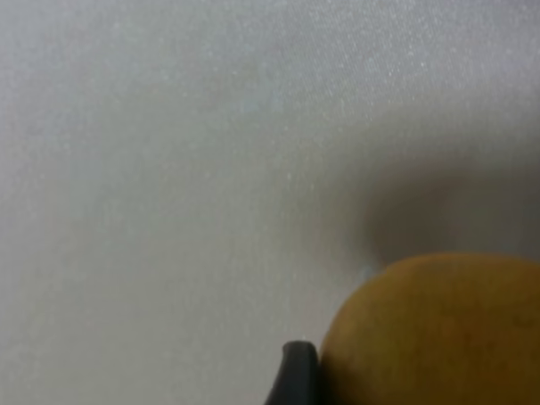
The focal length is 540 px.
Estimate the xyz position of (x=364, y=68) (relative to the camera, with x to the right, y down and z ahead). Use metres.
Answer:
(0.028, -0.039, 0.158)

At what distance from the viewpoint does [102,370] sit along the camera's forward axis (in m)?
0.21

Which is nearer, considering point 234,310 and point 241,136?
point 241,136

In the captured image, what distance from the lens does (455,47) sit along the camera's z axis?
0.511ft

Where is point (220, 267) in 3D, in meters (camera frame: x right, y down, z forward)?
(-0.017, 0.023, 0.189)

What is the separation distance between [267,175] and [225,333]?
66mm

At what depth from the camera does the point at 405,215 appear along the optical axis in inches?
7.05

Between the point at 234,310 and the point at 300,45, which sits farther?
the point at 234,310

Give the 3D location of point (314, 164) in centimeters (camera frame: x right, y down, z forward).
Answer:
(1.4, -1.2, 17.2)

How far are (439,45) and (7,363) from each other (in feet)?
0.63

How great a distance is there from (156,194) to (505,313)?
114 millimetres

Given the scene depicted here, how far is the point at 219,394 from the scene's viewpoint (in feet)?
0.70

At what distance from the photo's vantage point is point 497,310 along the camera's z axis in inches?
3.99

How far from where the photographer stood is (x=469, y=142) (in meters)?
0.17

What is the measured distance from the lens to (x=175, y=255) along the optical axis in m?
0.19

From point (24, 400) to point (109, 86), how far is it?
13.6 centimetres

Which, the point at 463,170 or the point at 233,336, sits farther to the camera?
the point at 233,336

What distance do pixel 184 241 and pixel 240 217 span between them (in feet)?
0.07

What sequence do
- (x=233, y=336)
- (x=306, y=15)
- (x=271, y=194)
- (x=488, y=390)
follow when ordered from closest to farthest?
(x=488, y=390), (x=306, y=15), (x=271, y=194), (x=233, y=336)

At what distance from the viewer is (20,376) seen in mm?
213

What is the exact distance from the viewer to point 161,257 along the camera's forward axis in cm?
18.8

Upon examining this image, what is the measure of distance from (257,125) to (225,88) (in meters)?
0.01

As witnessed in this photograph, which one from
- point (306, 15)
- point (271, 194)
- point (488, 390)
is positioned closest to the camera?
point (488, 390)
